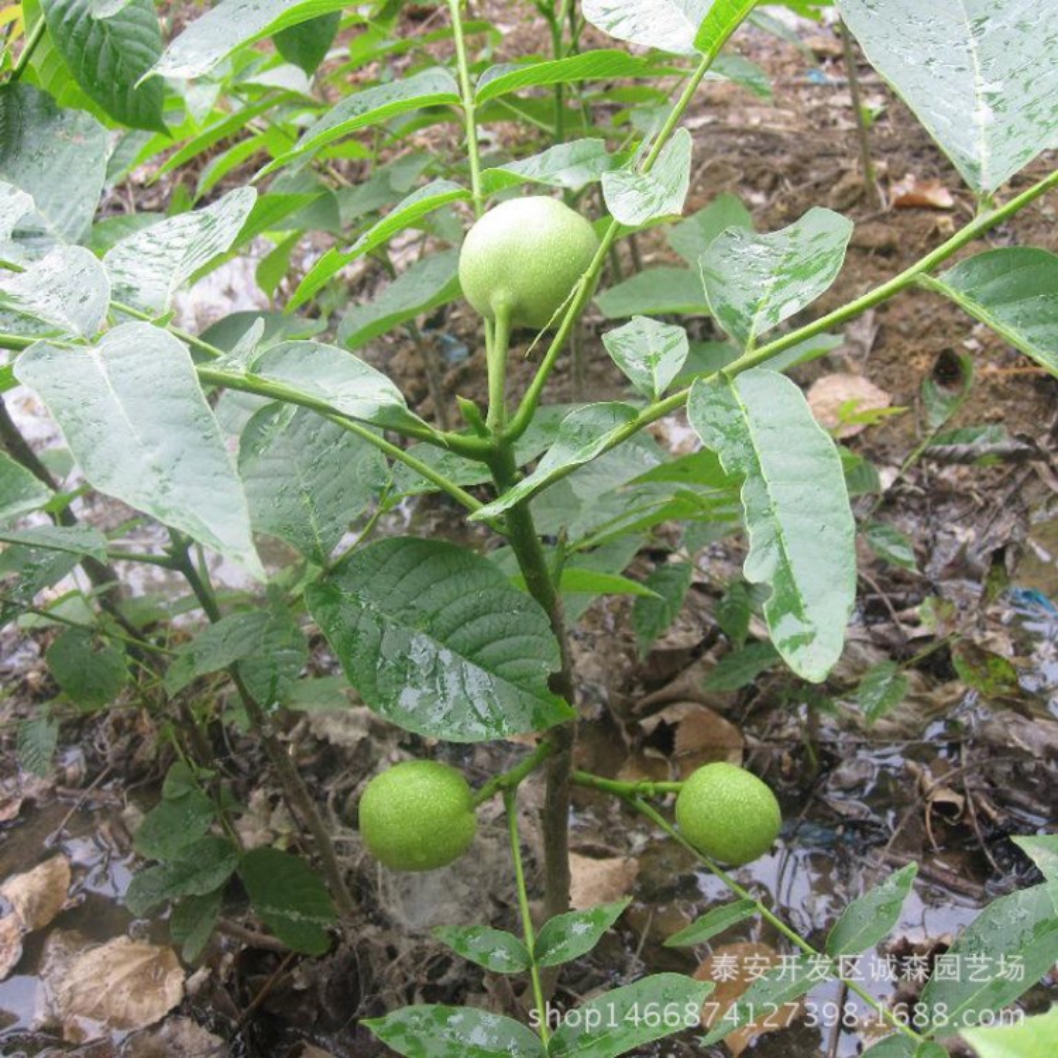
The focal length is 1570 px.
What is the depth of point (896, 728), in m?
0.854
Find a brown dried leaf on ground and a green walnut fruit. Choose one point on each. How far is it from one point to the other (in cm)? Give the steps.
Brown dried leaf on ground: at (109, 985), depth ≈ 75.5 cm
Green walnut fruit: at (525, 260), depth ≈ 55.0 cm
Difference across the image ≈ 37.2 cm
Depth difference = 75.5 − 55.0 = 20.5 cm
Straight-line distance = √(difference across the image² + depth difference²) = √(37.2² + 20.5²) = 42.5 cm
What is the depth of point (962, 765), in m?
0.817
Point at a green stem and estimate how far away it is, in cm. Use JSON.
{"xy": [557, 683], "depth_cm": 62.0}
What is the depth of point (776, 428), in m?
0.483
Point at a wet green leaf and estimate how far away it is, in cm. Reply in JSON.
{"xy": [785, 509], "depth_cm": 46.3}
